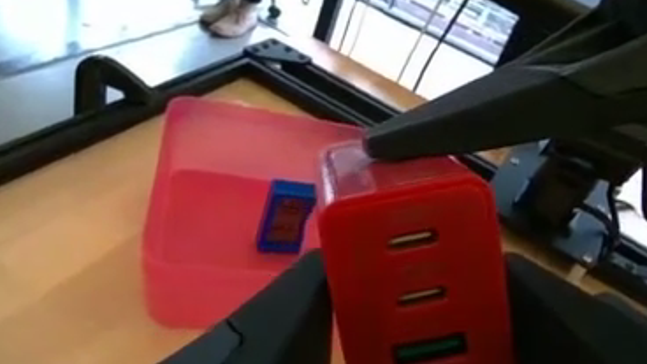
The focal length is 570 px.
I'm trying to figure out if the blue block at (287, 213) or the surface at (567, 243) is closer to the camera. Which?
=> the blue block at (287, 213)
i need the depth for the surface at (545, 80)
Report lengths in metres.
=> about 0.099 m
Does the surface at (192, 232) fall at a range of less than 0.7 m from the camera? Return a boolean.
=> true
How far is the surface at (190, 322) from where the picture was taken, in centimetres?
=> about 37.4 cm
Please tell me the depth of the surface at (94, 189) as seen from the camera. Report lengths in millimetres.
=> about 456 mm
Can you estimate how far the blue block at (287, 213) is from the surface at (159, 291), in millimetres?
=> about 114 mm
